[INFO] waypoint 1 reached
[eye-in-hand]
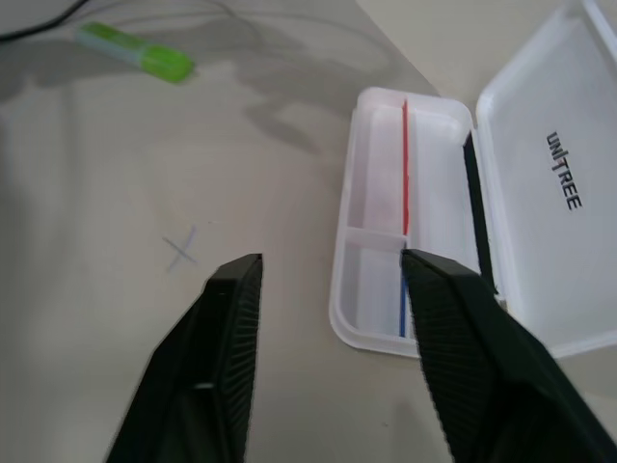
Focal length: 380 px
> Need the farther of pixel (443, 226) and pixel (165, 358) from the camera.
pixel (443, 226)
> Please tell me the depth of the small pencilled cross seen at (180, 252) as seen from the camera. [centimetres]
21.7 cm
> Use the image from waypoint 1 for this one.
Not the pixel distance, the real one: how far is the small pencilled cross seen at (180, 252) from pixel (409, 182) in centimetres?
15.9 cm
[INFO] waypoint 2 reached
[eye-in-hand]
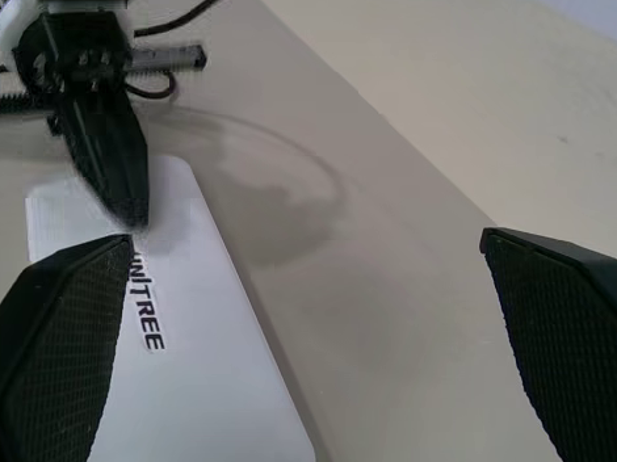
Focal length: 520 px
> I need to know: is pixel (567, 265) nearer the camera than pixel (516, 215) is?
yes
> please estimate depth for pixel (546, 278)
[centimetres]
8.4 cm
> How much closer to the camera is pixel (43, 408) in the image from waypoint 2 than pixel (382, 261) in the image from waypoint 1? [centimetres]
16.5 cm
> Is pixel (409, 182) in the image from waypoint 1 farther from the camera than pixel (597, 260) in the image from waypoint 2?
yes
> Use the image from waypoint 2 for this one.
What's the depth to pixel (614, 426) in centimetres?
7.0 cm
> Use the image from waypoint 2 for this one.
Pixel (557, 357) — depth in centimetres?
8.1 cm
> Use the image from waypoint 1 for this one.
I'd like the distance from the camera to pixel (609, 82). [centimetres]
18.9 cm
